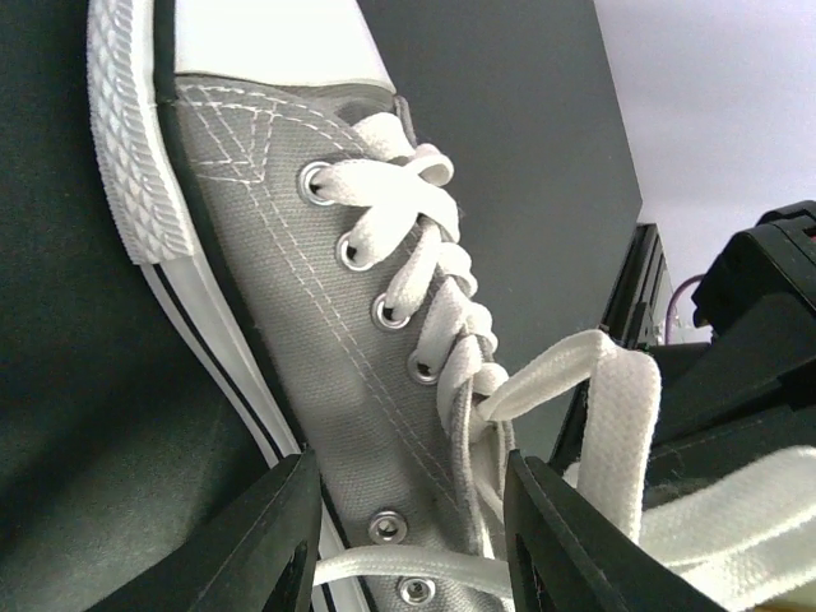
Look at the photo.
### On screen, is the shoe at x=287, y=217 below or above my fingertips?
above

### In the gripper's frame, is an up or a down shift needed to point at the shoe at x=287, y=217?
up

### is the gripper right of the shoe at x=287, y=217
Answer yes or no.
yes

